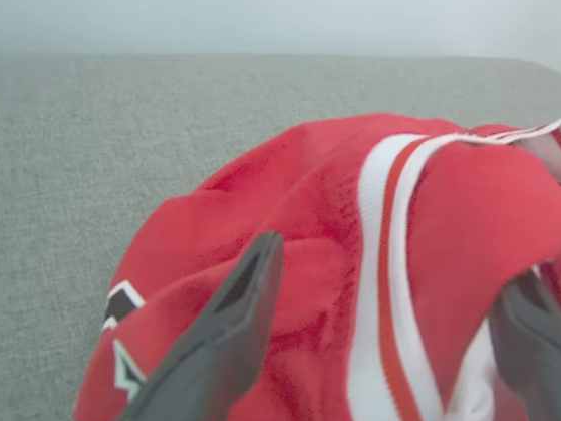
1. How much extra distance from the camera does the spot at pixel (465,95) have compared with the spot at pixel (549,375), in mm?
About 374 millimeters
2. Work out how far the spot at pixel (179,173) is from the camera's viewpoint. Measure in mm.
About 262 millimeters
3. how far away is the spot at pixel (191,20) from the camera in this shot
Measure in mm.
About 498 millimeters
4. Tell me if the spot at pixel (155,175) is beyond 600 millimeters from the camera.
No
